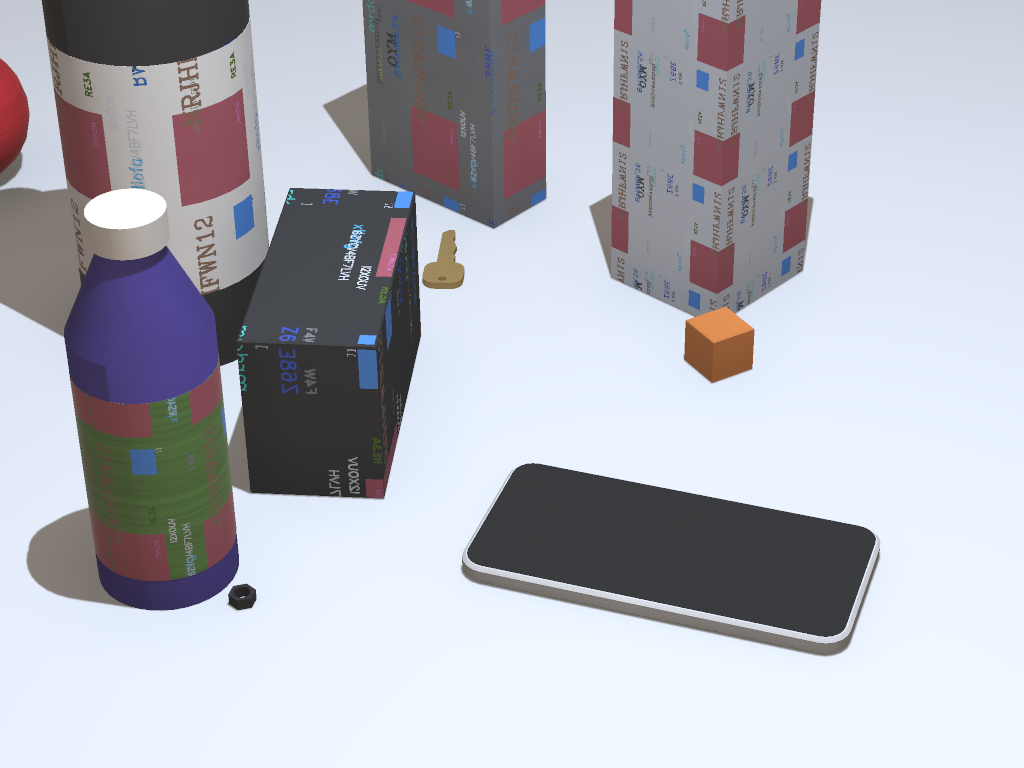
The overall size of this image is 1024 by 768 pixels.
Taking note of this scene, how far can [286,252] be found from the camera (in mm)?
985

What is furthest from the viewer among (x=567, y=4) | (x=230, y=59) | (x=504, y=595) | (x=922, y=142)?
(x=567, y=4)

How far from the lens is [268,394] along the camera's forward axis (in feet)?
3.087

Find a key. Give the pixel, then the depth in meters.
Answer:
[444,266], 1.116 meters

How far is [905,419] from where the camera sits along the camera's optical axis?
1010 mm

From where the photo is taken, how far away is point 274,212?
1.170 metres

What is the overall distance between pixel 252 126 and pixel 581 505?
228 millimetres

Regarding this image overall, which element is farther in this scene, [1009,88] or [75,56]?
[1009,88]

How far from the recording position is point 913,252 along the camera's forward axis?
1.128 metres

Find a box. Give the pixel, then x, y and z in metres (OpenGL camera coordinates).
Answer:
[331, 343], at (-0.073, 0.016, -0.925)

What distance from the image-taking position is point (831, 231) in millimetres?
1146

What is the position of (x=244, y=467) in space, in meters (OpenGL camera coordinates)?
(-0.115, -0.036, -0.986)

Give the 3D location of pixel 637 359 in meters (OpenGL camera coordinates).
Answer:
(0.058, 0.011, -1.052)

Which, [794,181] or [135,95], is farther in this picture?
[794,181]

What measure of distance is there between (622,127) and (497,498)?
20.7 cm

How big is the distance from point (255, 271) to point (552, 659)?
0.264m

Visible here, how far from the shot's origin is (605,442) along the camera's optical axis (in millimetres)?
998

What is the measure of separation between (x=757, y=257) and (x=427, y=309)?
0.158m

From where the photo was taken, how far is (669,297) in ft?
3.570
